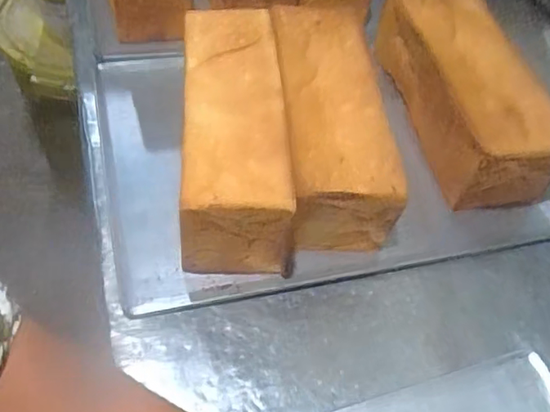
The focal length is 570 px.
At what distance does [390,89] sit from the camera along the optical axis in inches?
28.34

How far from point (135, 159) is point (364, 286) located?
10.54 inches

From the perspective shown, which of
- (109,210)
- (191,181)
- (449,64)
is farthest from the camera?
(449,64)

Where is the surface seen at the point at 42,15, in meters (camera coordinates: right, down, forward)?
(-0.514, -0.421, 1.224)

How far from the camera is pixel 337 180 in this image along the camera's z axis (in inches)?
19.44

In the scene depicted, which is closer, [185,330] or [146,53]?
[185,330]

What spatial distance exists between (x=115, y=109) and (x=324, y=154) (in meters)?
0.281

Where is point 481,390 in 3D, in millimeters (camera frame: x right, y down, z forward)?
(171, 152, 480)

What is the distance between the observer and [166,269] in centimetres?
51.8

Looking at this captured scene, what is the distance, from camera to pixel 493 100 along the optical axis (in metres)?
0.566

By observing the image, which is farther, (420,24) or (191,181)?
(420,24)

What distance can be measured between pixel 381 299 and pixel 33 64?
3.013ft

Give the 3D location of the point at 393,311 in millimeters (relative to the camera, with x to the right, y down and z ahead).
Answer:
(110, 98, 535)

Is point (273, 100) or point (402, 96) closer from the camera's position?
point (273, 100)

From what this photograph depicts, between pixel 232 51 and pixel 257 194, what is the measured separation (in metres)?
0.188

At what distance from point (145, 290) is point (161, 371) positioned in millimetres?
74

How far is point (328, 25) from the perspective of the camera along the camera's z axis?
622mm

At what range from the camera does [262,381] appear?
0.476m

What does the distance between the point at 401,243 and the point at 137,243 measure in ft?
0.837

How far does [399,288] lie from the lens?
21.40 inches

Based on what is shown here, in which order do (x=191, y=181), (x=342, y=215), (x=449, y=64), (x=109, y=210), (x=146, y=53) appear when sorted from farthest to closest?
(x=146, y=53)
(x=449, y=64)
(x=109, y=210)
(x=342, y=215)
(x=191, y=181)

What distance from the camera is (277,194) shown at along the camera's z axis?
456mm

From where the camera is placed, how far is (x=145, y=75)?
2.190 feet
